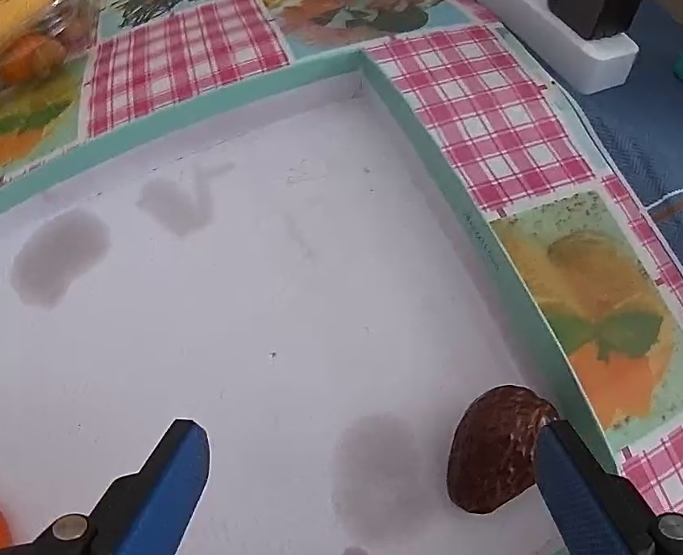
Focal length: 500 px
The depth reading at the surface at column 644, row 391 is 17.2 centimetres.
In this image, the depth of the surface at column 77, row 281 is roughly 20.6 centimetres.
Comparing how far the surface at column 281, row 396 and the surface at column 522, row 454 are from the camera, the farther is the surface at column 281, row 396.
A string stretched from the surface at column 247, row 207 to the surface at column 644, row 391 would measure 18.8 centimetres.
